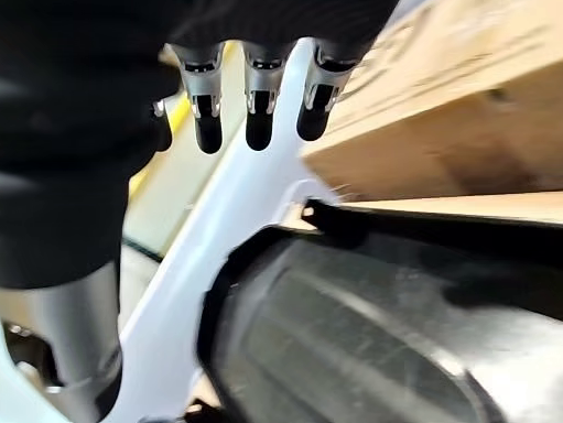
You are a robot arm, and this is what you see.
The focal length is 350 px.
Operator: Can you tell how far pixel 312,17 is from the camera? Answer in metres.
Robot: 0.07
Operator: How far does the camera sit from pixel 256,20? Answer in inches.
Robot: 3
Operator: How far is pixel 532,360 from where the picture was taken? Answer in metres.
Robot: 0.15
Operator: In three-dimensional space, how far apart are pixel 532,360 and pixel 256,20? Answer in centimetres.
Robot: 16
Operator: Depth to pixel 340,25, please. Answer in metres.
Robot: 0.08
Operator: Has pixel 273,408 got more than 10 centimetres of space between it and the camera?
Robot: yes
